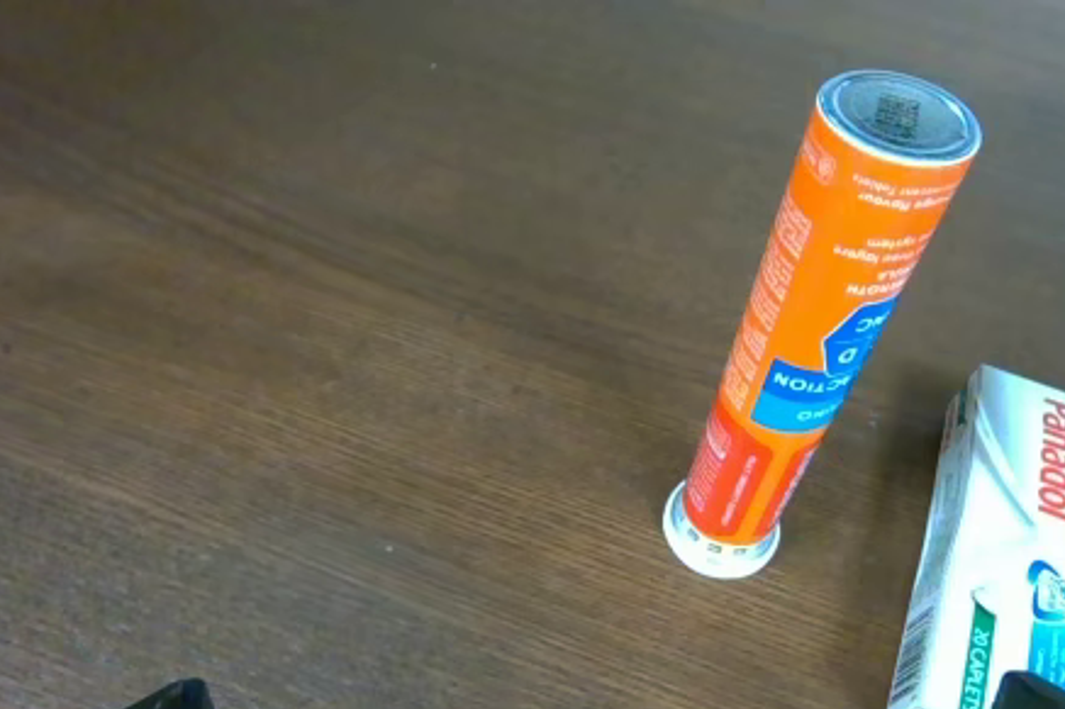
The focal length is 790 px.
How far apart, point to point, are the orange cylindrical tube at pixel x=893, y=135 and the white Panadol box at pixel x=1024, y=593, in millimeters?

approximately 133mm

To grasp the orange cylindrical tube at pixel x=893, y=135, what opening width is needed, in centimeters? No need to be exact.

approximately 3cm

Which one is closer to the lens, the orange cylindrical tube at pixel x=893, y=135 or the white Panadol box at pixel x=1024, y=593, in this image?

the orange cylindrical tube

